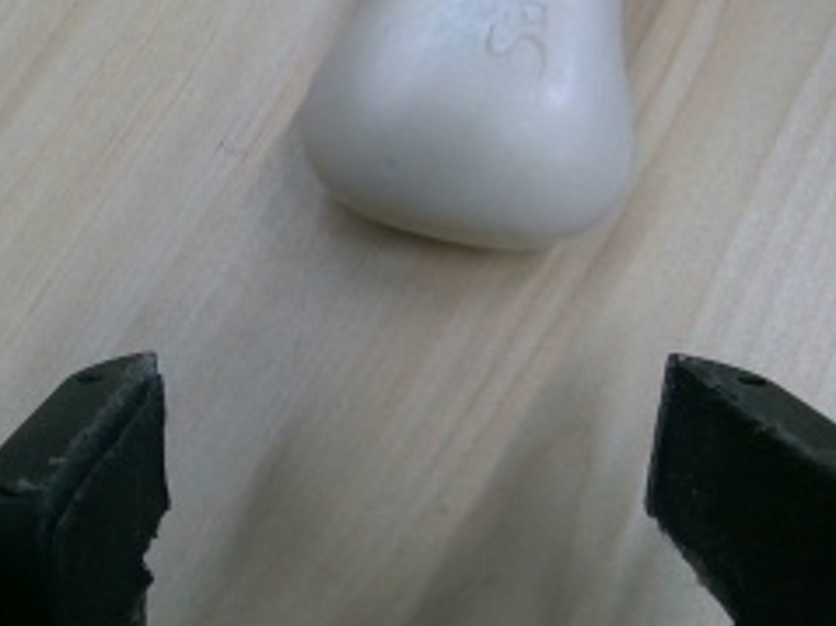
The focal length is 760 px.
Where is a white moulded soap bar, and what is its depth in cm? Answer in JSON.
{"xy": [470, 138], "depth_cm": 10.9}
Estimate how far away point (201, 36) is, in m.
0.150
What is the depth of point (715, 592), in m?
0.086
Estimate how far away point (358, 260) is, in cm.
13.8
